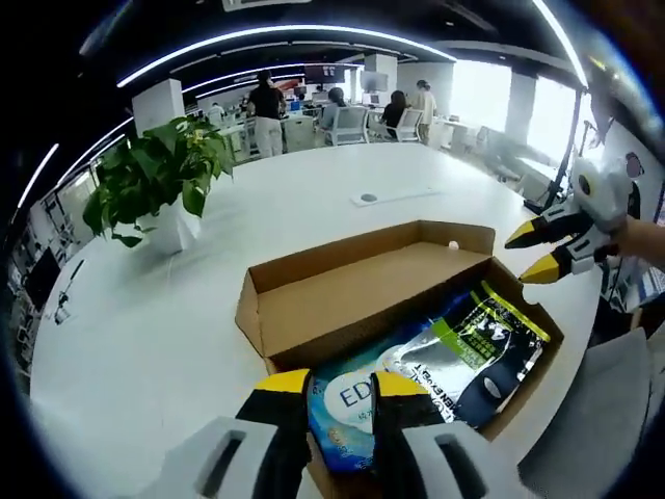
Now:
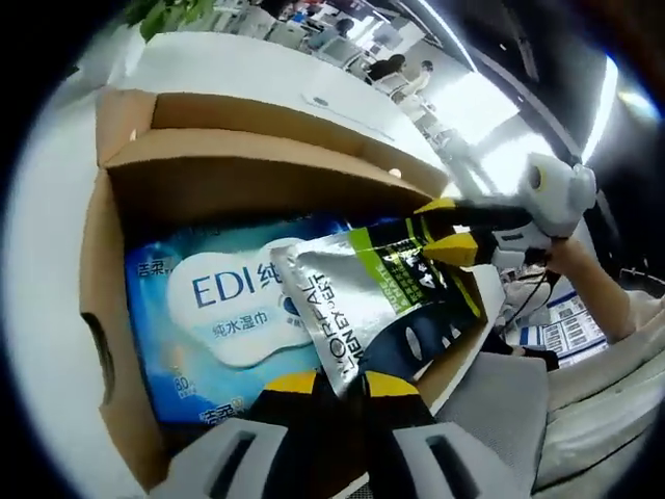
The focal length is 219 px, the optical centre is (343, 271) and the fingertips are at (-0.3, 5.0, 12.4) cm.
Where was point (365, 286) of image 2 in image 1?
[450, 361]
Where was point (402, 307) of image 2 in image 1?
[479, 365]
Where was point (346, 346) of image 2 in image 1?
[443, 404]
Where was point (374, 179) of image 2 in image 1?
[433, 284]
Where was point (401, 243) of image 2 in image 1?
[472, 314]
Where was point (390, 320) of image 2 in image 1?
[471, 378]
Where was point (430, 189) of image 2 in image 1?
[485, 249]
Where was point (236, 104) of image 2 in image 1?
[305, 256]
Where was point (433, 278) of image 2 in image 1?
[503, 329]
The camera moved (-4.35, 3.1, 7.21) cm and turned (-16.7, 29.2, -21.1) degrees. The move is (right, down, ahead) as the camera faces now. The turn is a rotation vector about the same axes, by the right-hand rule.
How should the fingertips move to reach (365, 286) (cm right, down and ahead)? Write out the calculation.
Match in image 1: (450, 361)
Lens distortion: too large to triangulate
Estimated depth ≈ 15.4 cm
Right of the camera = (x − centre x) × depth / focal length = (365 − 343) × 15.4 / 219 = 1.5 cm
Down from the camera = (y − centre y) × depth / focal length = (286 − 271) × 15.4 / 219 = 1.1 cm
From the fingertips = (right, down, depth) − fingertips = (1.5, 1.1, 15.4) − (-0.3, 5.0, 12.4) = (1.8, -3.9, 3.0) cm
Between the fingers? no
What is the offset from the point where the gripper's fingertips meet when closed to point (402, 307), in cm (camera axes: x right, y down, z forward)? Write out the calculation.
Match in image 1: (479, 365)
Lens distortion: too large to triangulate
Estimated depth ≈ 15.4 cm
Right of the camera ≈ 4.3 cm
Down from the camera ≈ 2.6 cm
From the fingertips = (right, down, depth) − fingertips = (4.3, 2.6, 15.4) − (-0.3, 5.0, 12.4) = (4.6, -2.4, 3.0) cm
Between the fingers? no
